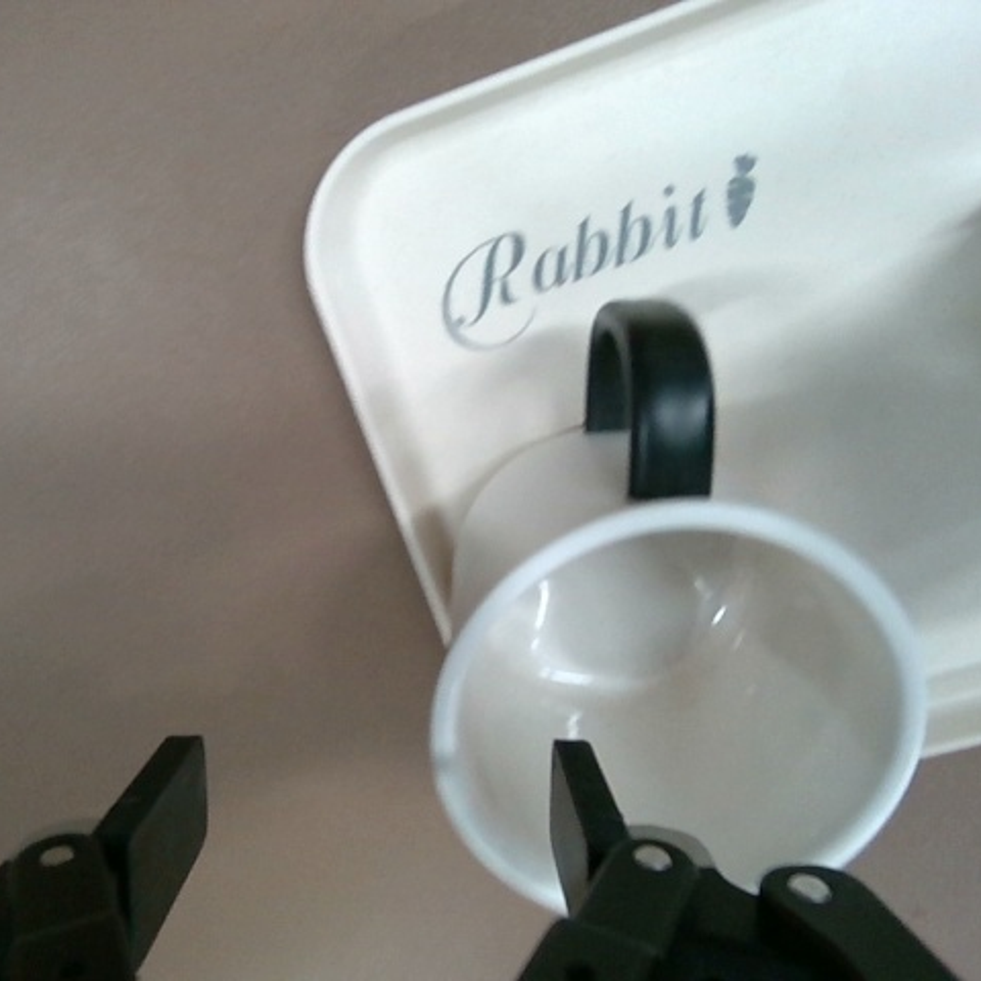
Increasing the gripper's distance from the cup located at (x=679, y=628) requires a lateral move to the left.
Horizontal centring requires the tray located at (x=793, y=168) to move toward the left.
